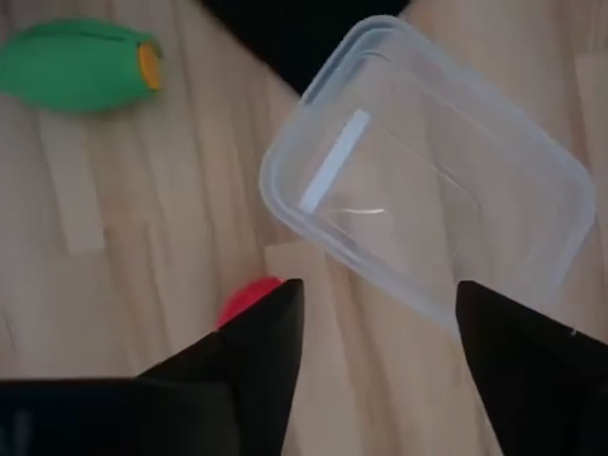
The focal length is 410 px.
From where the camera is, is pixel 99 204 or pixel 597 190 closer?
pixel 99 204

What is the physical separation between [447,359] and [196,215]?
20.3cm

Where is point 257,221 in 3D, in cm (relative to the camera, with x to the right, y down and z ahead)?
(-3.0, -0.5, 28.0)

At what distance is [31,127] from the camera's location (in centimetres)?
26.8

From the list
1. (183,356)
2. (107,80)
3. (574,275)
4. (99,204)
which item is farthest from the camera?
(574,275)

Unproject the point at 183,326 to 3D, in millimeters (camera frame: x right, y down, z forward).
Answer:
(-77, 64, 273)

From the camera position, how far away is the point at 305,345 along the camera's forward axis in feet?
0.916

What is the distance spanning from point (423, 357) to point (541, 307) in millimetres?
104

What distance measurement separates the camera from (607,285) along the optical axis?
306 millimetres

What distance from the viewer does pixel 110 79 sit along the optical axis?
0.778 feet

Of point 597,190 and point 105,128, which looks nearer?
point 105,128

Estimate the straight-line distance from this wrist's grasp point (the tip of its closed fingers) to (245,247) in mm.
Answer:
181

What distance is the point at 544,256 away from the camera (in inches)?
11.87

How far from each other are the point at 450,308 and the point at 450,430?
0.089 m

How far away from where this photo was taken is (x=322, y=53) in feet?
0.939

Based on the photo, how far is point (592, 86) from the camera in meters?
0.310

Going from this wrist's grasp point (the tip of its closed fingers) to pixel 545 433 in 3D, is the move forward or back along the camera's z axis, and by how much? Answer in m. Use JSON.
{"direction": "back", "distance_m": 0.044}

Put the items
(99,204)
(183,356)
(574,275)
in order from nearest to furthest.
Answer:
(183,356)
(99,204)
(574,275)

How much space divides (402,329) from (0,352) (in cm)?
25.2

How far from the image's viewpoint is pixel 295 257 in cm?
28.1

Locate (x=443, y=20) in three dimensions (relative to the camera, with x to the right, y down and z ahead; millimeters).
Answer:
(105, -156, 299)

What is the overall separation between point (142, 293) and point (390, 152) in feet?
0.628

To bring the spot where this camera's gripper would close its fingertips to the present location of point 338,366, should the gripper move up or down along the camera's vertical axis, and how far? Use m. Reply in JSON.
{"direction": "down", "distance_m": 0.076}

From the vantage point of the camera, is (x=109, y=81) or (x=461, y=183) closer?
(x=109, y=81)

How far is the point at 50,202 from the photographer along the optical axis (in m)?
0.268

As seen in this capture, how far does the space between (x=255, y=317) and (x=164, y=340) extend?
0.211 metres

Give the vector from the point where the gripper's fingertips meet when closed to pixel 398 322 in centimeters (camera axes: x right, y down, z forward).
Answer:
(4.6, 4.7, 17.9)
